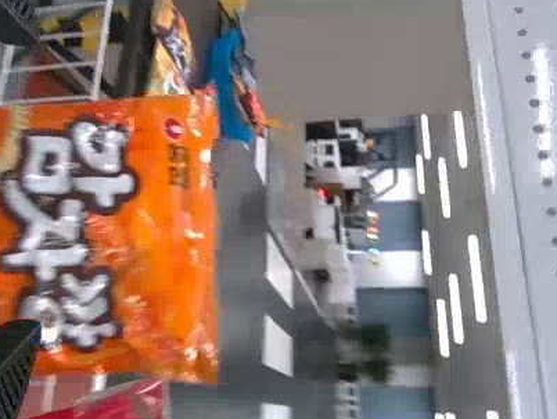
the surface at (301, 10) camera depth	190.7 cm
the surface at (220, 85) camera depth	153.4 cm
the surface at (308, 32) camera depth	198.3 cm
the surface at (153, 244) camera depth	28.8 cm
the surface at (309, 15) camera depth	192.0 cm
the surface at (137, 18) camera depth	105.8 cm
